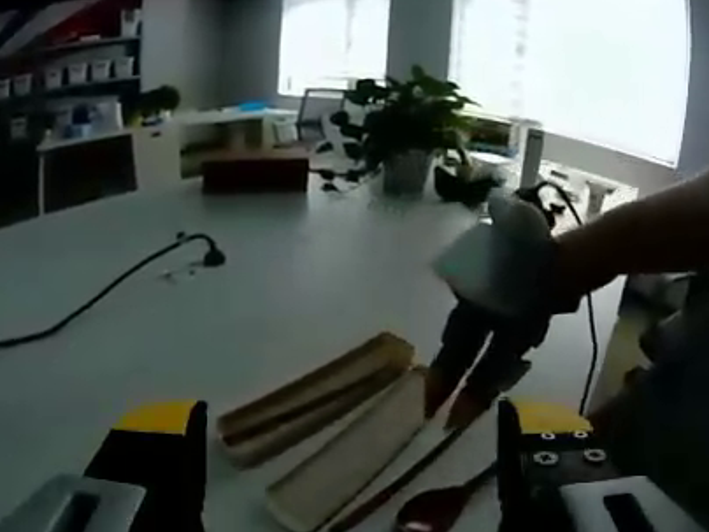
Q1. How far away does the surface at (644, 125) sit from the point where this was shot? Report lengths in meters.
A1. It's about 1.770 meters away.

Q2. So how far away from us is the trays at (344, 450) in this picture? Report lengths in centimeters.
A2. It's roughly 31.7 centimeters from the lens.

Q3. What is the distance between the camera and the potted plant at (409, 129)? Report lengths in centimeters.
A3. The potted plant at (409, 129) sits about 99.1 centimeters away.

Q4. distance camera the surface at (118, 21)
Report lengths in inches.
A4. It's roughly 149.3 inches from the lens.

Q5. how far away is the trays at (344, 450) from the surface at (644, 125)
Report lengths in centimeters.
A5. It comes to 264.4 centimeters.

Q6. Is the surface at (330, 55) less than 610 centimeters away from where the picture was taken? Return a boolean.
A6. true

